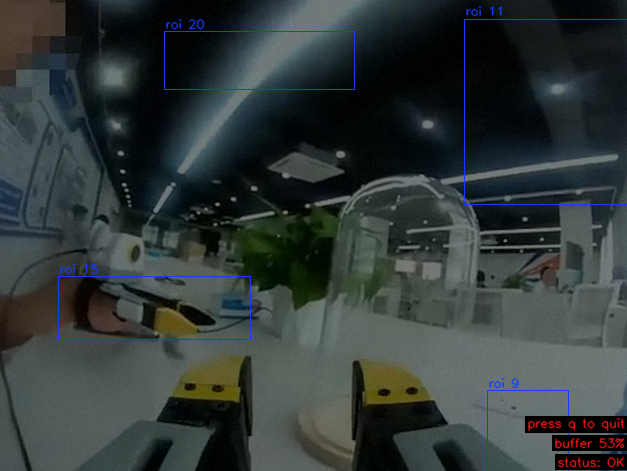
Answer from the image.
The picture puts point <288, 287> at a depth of 0.6 m.
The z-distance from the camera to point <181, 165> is 4.6 m.
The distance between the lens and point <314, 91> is 2.8 m.
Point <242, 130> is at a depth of 3.6 m.
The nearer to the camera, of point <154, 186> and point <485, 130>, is point <485, 130>.
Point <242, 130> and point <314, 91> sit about 1.3 m from each other.
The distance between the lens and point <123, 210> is 5.4 m.
